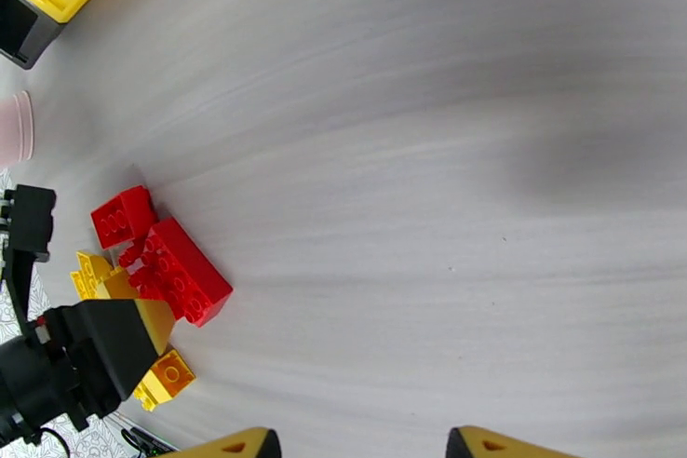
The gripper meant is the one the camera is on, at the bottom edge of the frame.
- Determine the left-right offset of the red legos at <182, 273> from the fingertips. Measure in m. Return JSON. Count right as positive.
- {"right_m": -0.112}
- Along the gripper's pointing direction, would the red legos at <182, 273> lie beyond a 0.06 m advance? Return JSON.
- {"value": true}
